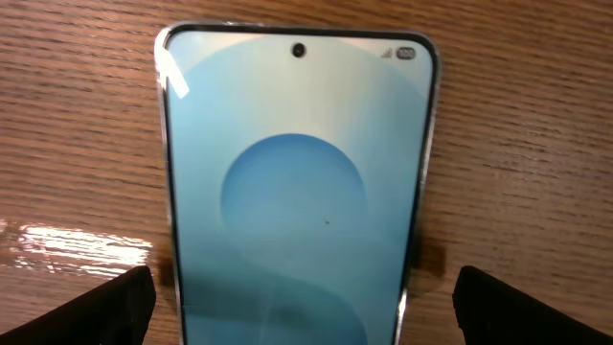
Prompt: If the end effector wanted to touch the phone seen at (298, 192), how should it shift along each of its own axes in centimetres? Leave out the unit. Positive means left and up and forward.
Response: (0, 3, 1)

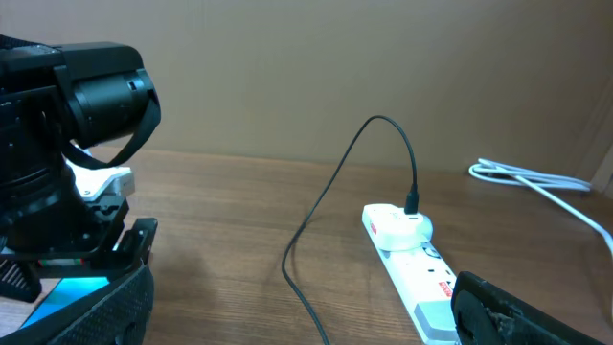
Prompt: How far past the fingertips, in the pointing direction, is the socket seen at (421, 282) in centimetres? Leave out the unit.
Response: 17

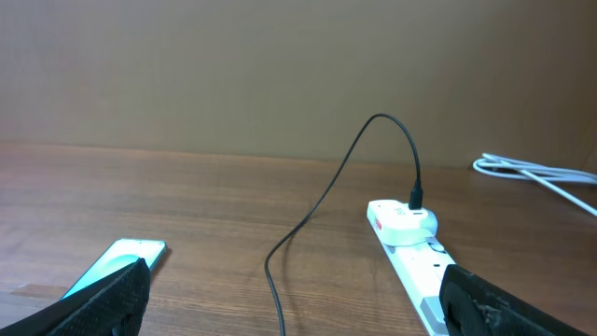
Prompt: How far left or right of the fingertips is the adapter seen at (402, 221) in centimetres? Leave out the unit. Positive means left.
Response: -12

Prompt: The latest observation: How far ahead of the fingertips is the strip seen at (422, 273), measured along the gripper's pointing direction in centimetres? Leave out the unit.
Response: 17

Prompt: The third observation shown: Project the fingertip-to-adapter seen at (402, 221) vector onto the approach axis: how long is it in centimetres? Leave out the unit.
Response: 22

